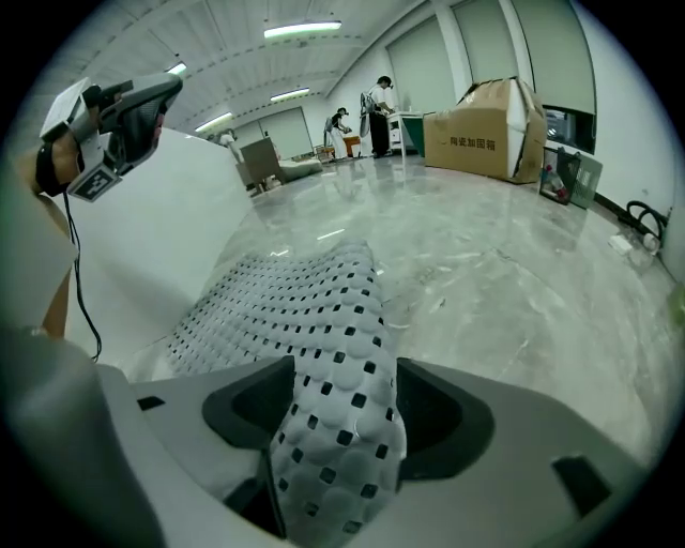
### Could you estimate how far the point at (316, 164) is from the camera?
237.8 cm.

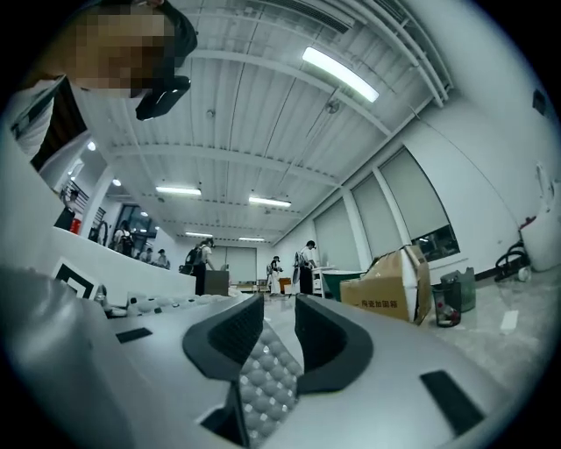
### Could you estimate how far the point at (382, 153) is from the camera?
223.0 cm.

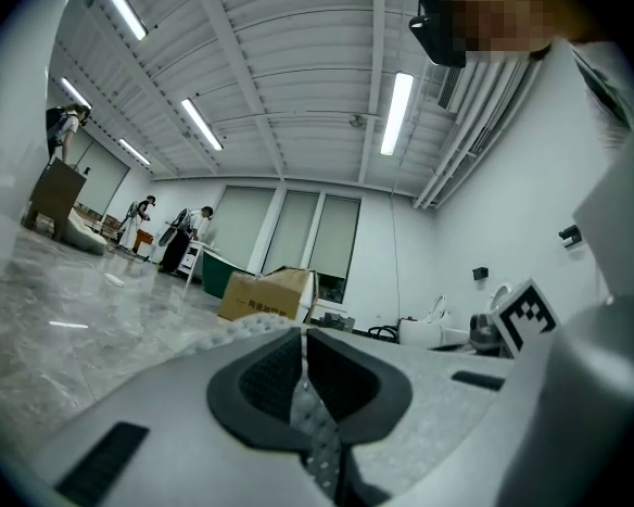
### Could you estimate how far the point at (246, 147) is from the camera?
289.4 cm.

